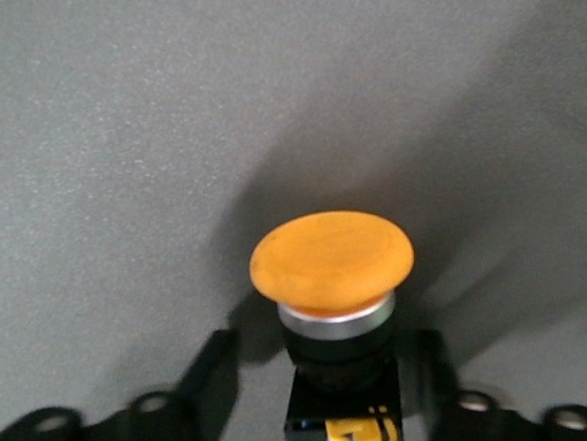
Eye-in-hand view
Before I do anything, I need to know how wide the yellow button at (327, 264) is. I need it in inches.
1.5 inches.
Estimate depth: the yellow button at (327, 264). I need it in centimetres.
11.9 centimetres.
